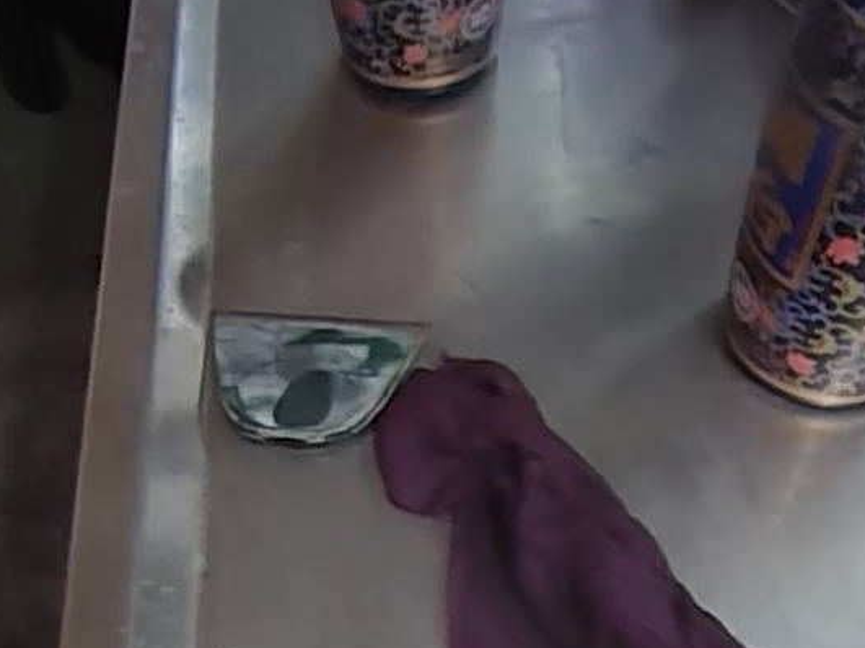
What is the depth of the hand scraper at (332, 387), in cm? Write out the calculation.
Opposite edges: (211, 333), (423, 347)
Real size: about 8.0 cm
Size in pixels = sqrt((423 - 211)^2 + (347 - 333)^2) = 212 px
Focal length: about 1010 px
Distance from the camera = focal length * real size / size in pixels = 1010 * 8.0 / 212 = 38.1 cm
